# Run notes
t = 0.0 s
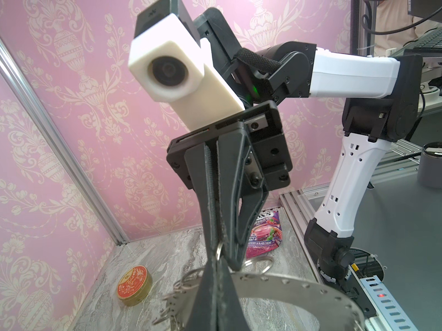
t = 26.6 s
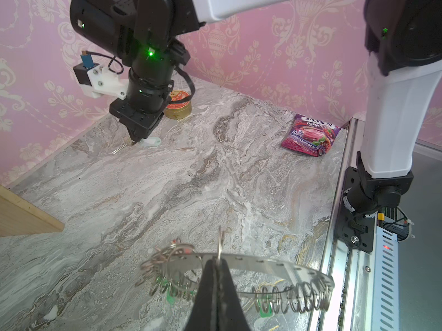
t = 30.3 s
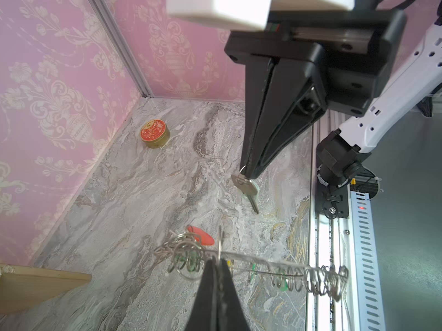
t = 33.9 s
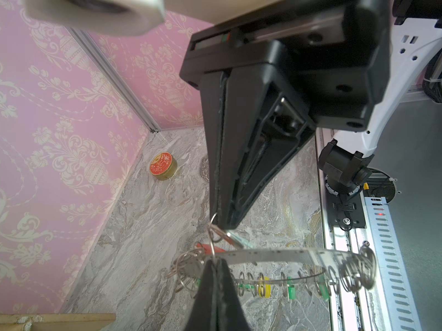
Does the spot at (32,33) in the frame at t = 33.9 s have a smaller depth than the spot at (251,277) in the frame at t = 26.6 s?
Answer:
No.
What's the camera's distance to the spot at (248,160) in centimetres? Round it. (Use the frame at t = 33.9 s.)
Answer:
9
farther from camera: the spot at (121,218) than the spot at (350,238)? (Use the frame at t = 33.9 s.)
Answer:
Yes.
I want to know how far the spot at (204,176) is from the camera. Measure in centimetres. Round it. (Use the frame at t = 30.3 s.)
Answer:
57
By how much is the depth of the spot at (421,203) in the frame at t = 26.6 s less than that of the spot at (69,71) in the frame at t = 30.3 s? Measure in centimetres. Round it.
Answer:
11
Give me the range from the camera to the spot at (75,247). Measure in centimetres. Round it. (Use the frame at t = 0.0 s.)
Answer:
64
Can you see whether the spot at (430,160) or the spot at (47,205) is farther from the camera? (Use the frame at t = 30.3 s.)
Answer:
spot at (47,205)
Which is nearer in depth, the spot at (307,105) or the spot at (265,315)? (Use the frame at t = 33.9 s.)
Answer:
spot at (307,105)
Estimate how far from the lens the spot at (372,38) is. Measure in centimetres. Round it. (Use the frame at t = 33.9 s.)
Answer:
7
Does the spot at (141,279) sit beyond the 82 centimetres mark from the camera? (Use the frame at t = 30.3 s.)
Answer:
No.
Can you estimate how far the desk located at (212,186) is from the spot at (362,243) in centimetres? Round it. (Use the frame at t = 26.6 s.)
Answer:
34
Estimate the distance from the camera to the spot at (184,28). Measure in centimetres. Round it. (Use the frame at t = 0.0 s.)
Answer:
10
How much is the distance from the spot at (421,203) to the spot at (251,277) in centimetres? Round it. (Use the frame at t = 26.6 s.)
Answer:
45
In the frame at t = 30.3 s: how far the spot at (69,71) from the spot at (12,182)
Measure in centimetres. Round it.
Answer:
33
